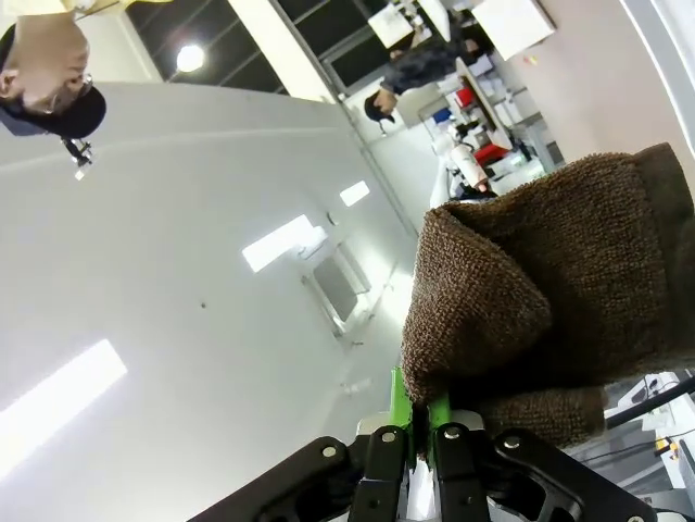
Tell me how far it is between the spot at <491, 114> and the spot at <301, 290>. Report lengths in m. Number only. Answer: 1.78
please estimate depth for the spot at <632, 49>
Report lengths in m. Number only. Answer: 0.30
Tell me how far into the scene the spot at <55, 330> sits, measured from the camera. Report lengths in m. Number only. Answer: 1.29
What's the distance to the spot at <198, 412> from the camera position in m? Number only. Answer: 1.72
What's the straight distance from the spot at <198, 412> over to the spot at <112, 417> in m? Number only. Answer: 0.46
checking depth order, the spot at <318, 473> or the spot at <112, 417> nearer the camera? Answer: spot at <318, 473>
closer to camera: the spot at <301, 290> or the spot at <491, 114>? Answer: spot at <491, 114>
